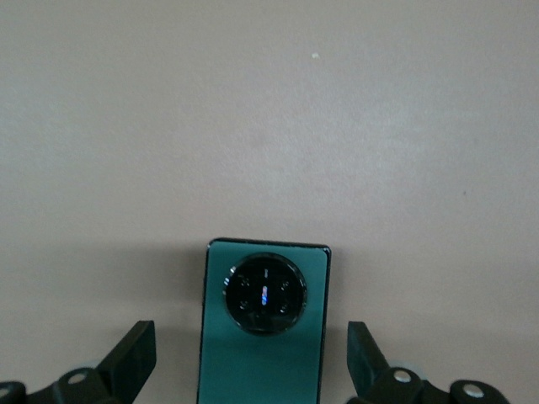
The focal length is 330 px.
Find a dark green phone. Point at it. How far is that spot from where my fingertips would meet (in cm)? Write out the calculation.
Where the fingertips would meet: pixel (251, 329), depth ≈ 16.4 cm
Dark green phone: pixel (264, 286), depth ≈ 18.2 cm
Forward = object depth - fingertip depth = 18.2 - 16.4 = 1.8 cm
Right of the fingertips ≈ 0.6 cm
Down from the fingertips ≈ -1.7 cm
Distance = √(forward² + right² + down²) = √(1.8² + 0.6² + (-1.7)²) = 2.5 cm
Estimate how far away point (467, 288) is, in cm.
19.4
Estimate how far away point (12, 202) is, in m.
0.20
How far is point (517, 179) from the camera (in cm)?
19.3
